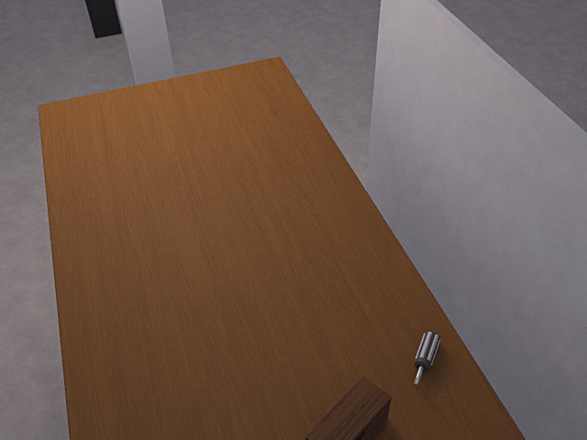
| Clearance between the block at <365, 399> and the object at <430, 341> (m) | 0.064 m |
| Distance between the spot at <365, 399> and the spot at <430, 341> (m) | 0.165 m |
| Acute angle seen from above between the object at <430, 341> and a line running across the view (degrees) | 66 deg |
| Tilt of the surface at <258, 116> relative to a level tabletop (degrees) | 0 deg |
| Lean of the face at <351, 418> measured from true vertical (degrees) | 90 deg |
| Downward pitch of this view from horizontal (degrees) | 45 deg |
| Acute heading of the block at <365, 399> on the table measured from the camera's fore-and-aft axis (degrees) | 45 deg |
